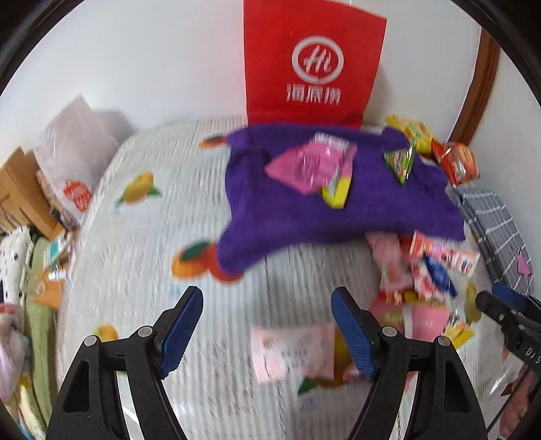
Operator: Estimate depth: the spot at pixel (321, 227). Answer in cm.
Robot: Around 20.1 centimeters.
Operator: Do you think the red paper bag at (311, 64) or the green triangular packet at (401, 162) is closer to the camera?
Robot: The red paper bag.
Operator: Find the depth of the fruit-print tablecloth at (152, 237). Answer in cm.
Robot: Around 22.9 centimeters.
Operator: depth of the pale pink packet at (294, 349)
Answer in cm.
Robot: Around 16.8 centimeters.
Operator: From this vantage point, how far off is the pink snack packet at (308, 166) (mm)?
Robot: Around 251 millimeters.
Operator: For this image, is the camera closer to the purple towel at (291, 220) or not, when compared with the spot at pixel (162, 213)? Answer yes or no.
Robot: Yes.
